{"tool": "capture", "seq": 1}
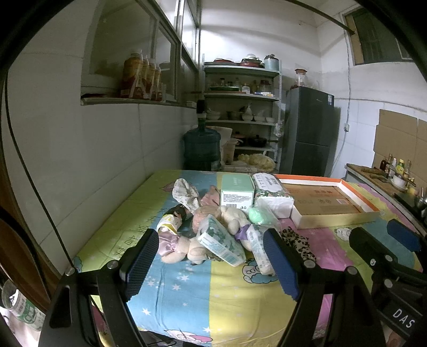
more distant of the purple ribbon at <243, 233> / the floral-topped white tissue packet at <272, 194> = floral-topped white tissue packet
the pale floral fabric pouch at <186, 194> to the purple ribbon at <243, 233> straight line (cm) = 15.1
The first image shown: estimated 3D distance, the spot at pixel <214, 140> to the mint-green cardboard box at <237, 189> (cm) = 84.9
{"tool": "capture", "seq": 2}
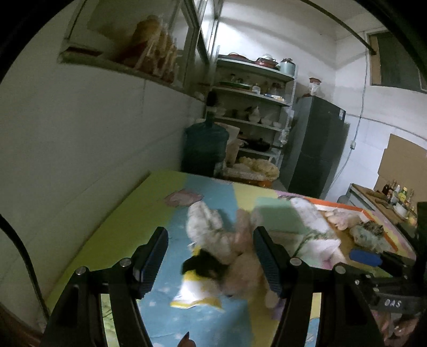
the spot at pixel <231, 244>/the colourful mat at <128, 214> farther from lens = colourful mat at <128, 214>
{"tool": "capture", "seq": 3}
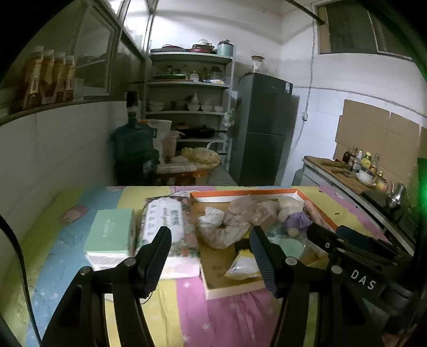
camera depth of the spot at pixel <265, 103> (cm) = 168.5
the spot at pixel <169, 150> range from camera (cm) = 139.5
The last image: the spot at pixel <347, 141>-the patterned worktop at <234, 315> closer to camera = patterned worktop at <234, 315>
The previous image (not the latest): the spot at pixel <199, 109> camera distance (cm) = 136.9
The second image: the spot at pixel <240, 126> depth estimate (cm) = 206.6
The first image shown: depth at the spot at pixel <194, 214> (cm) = 28.4
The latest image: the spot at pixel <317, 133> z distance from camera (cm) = 158.8
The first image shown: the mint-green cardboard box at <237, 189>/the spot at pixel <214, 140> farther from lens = spot at pixel <214, 140>
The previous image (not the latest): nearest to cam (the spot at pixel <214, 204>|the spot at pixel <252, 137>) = spot at pixel <214, 204>
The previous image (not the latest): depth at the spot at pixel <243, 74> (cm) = 183.4
